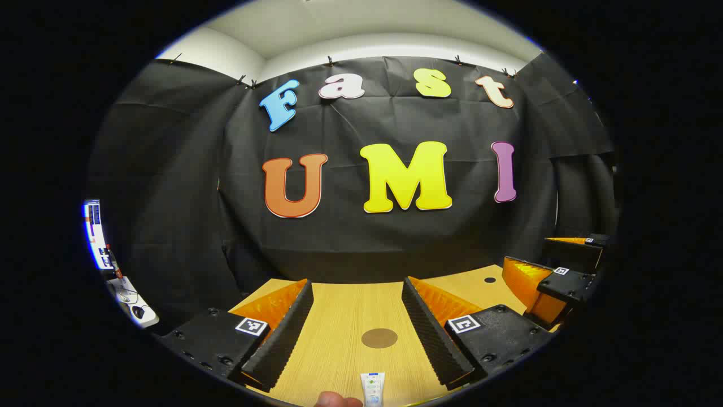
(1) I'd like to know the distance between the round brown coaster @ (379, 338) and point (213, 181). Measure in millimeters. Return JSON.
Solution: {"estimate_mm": 926}
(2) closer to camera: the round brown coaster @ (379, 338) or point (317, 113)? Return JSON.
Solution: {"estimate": "round brown coaster @ (379, 338)"}
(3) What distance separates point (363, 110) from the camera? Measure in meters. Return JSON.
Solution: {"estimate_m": 0.679}
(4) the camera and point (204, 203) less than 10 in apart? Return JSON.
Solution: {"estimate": false}
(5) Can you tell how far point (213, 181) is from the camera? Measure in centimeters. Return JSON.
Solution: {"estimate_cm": 61.8}
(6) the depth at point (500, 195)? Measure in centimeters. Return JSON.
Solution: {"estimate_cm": 60.0}
